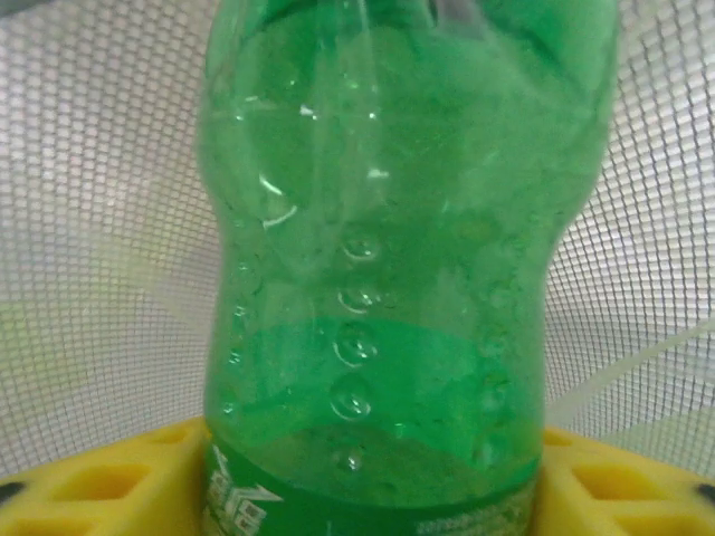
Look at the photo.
- Estimate the distance from the camera to point [594, 488].
[A] 190 mm
[B] 313 mm
[C] 70 mm
[D] 115 mm
- [C]
- Please give distance of point [196, 489] from point [594, 488].
[A] 134 mm
[B] 95 mm
[C] 67 mm
- [C]
- Need the closer of point [116, 48] and point [112, 230] to the camera.
[A] point [116, 48]
[B] point [112, 230]
- [A]
- what depth is point [170, 453] at
[A] 8 mm
[B] 17 mm
[C] 73 mm
[D] 35 mm
- [C]
- how far point [76, 442] from point [116, 48]
[A] 86 mm
[B] 52 mm
[C] 32 mm
[D] 141 mm
- [D]
- From where the camera is, is point [196, 489] the more distant one compared to point [80, 195]?
[A] Yes
[B] No
- [B]
